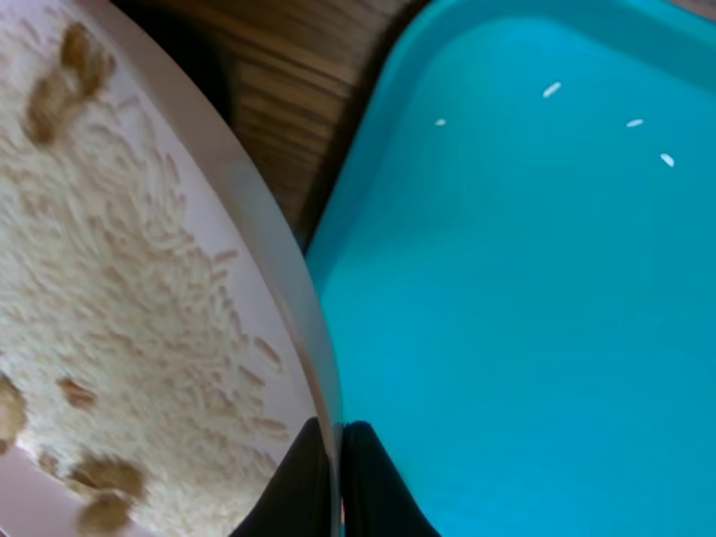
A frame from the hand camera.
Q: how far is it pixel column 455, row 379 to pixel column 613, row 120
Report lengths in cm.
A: 13.0 centimetres
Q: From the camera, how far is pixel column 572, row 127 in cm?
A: 17.6 centimetres
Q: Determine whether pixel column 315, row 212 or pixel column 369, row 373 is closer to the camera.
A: pixel column 315, row 212
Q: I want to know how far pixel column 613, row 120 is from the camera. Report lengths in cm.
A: 17.5 centimetres
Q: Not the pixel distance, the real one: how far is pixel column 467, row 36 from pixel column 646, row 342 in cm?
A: 15.7 centimetres
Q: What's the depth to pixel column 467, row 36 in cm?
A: 16.1 centimetres
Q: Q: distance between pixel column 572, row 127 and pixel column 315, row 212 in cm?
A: 10.0 centimetres
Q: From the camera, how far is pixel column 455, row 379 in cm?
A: 23.5 centimetres
